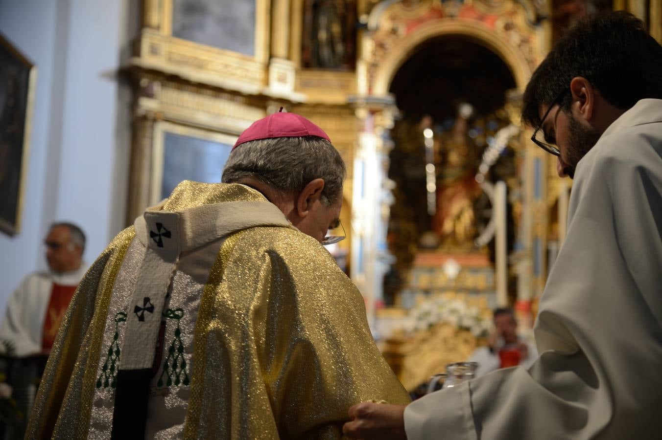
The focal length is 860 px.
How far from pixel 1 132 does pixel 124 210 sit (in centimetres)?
175

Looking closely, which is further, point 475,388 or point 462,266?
point 462,266

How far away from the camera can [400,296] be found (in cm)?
902

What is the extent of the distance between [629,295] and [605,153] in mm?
299

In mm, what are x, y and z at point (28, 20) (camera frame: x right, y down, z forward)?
(-2574, -1703, 7281)

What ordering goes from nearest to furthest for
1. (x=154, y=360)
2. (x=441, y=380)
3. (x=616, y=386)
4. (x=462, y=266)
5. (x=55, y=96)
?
(x=616, y=386), (x=154, y=360), (x=441, y=380), (x=55, y=96), (x=462, y=266)

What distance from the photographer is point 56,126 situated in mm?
7605

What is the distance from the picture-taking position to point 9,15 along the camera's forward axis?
6.83 meters

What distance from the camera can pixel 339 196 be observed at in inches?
89.2

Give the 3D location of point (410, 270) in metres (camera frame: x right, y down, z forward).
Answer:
(0.85, 0.54, 9.15)

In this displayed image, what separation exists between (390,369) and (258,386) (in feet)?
1.30

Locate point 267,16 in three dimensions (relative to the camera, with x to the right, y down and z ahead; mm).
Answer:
(-683, -2191, 9211)

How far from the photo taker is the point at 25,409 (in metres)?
4.75

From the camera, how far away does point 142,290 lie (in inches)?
75.9

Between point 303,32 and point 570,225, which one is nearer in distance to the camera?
point 570,225

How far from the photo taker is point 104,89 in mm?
7949

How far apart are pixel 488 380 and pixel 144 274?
80 centimetres

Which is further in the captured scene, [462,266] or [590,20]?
[462,266]

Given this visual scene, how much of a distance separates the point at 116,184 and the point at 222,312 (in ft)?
21.1

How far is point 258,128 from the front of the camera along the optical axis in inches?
87.0

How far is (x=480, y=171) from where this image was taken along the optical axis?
946 cm

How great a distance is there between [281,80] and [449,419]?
7612mm

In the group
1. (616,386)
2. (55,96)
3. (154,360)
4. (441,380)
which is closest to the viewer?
(616,386)
